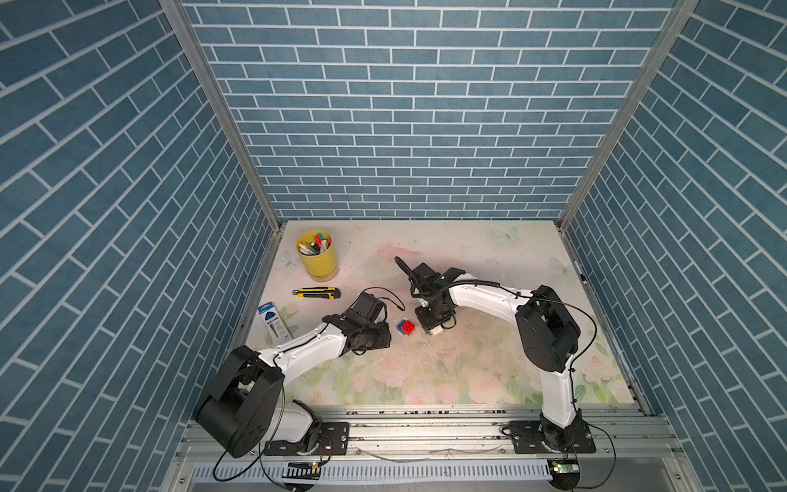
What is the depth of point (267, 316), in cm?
95.6
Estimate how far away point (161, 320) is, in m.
0.686
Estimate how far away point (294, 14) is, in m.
0.731
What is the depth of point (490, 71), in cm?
82.6
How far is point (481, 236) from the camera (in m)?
1.204
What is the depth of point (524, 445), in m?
0.743
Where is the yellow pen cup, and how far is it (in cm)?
(316, 248), 101.0 cm
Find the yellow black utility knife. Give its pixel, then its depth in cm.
(330, 292), 100.9 cm
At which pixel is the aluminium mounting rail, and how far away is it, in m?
(395, 432), 0.768 m
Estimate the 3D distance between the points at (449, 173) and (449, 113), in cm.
21.7
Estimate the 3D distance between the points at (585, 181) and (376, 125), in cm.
77.0
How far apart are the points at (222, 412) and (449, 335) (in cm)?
63.2
